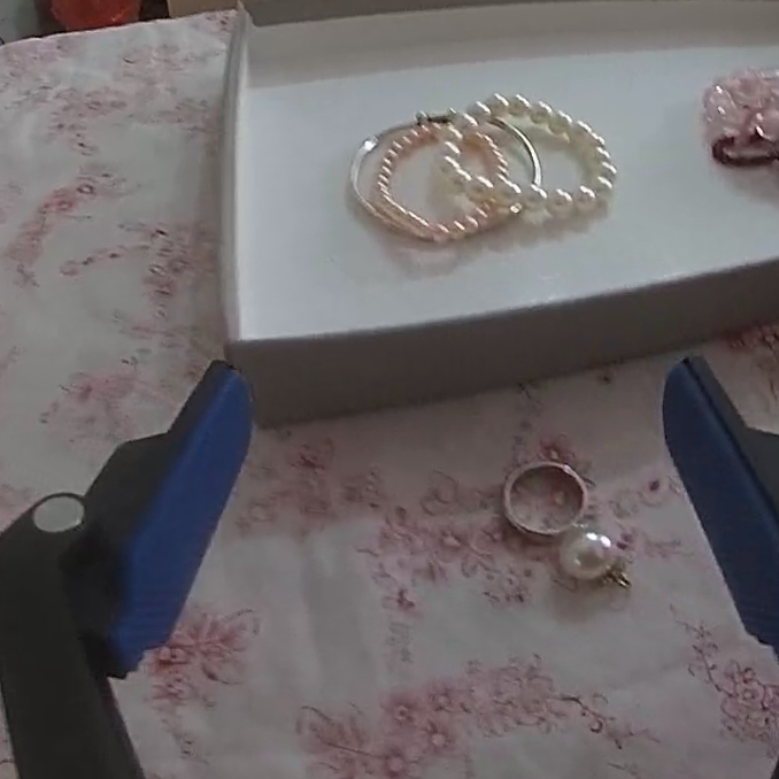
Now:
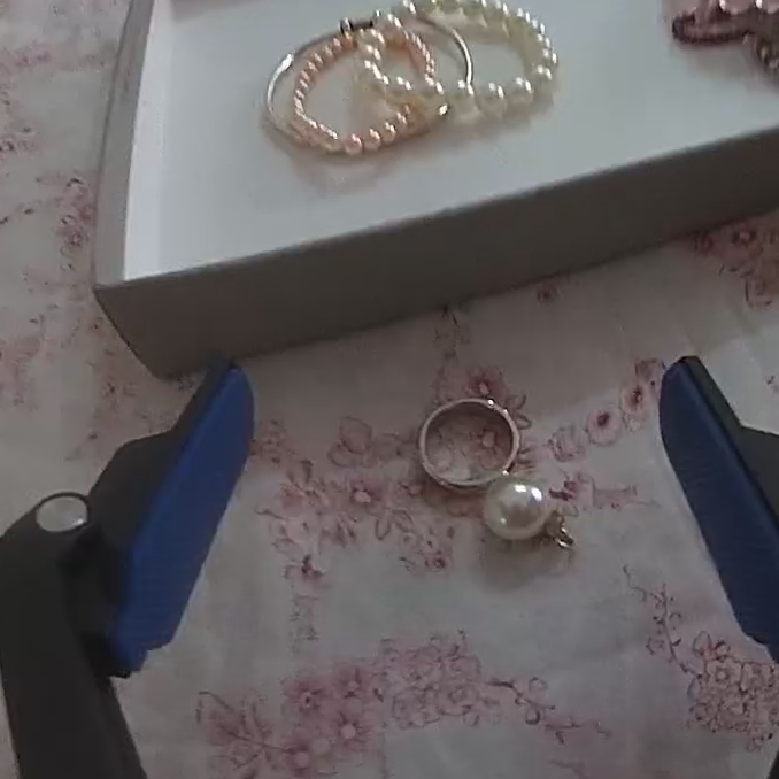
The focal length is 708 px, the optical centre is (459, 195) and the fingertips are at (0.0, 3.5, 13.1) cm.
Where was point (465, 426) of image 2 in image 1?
[538, 485]
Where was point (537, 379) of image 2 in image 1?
[598, 449]
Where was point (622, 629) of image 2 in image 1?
[668, 655]
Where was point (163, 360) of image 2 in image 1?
[269, 412]
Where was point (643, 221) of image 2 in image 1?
[688, 322]
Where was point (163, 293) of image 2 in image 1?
[279, 355]
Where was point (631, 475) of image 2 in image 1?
[676, 531]
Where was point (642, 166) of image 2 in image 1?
[690, 279]
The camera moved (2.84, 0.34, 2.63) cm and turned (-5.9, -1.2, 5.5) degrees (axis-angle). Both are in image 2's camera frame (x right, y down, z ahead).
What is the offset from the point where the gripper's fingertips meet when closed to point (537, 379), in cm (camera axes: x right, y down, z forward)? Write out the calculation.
Same point in image 1: (598, 449)
Lens distortion: too large to triangulate
Estimated depth ≈ 15.3 cm
Right of the camera = (x - centre x) · depth / focal length = (537 - 459) · 15.3 / 708 = 1.7 cm
Down from the camera = (y - centre y) · depth / focal length = (379 - 195) · 15.3 / 708 = 4.0 cm
From the fingertips = (right, down, depth) - fingertips = (1.7, 4.0, 15.3) - (0.0, 3.5, 13.1) = (1.7, 0.5, 2.2) cm
Between the fingers? no
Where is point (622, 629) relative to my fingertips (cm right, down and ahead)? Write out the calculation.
Same point in image 1: (668, 655)
Lens distortion: too large to triangulate
Estimated depth ≈ 11.1 cm
Right of the camera ≈ 3.0 cm
Down from the camera ≈ 8.1 cm
From the fingertips = (right, down, depth) - fingertips = (3.0, 8.1, 11.1) - (0.0, 3.5, 13.1) = (3.0, 4.6, -2.0) cm
Between the fingers? no
